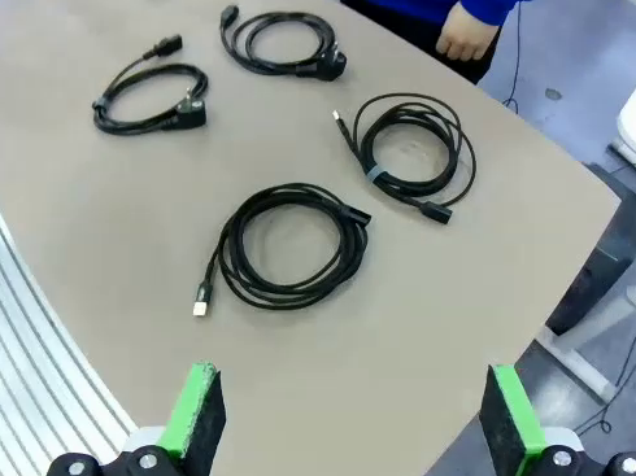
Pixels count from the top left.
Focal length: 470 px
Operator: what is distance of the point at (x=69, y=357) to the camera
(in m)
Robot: Around 0.579 meters.
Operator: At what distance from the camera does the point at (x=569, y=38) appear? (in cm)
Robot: About 214.2 centimeters from the camera.
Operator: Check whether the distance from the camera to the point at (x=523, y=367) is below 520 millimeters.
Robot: no
